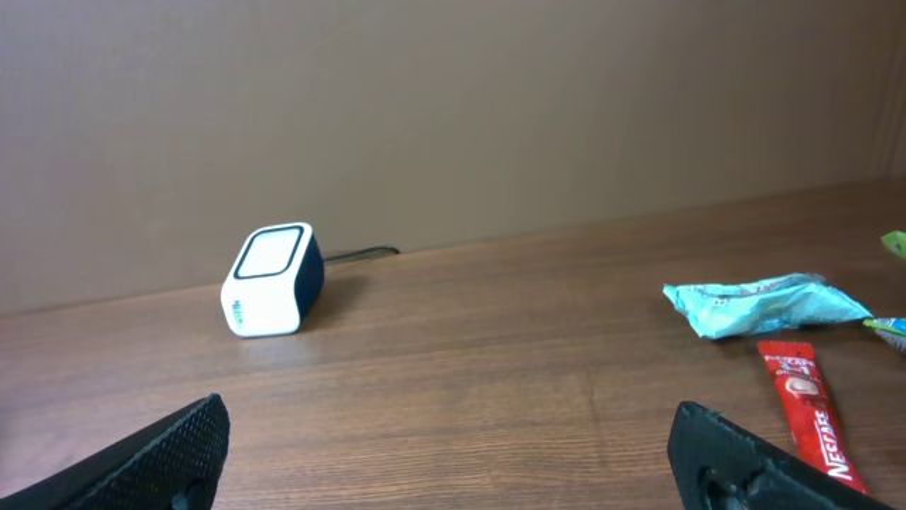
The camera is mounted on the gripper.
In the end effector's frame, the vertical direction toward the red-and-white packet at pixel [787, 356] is down.
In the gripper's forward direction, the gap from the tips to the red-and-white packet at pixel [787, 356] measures 19.9 cm.
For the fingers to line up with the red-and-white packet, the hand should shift 24.4 cm to the right.
